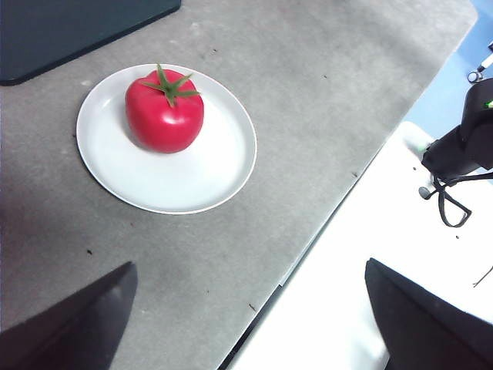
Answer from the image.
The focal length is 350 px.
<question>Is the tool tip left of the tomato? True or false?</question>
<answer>false</answer>
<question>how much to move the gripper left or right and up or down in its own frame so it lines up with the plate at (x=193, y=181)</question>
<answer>Move the gripper 0.064 metres to the left and 0.057 metres down.</answer>
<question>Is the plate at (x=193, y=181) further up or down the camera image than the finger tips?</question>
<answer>The plate at (x=193, y=181) is further up in the camera image.</answer>
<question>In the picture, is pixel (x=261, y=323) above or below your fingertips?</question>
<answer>In the picture, pixel (x=261, y=323) is below the fingertips.</answer>
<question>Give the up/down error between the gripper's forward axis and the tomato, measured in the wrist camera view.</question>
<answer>Should be 0.020 metres up.</answer>
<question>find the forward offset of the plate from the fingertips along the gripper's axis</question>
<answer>That'd be 0.249 metres.</answer>
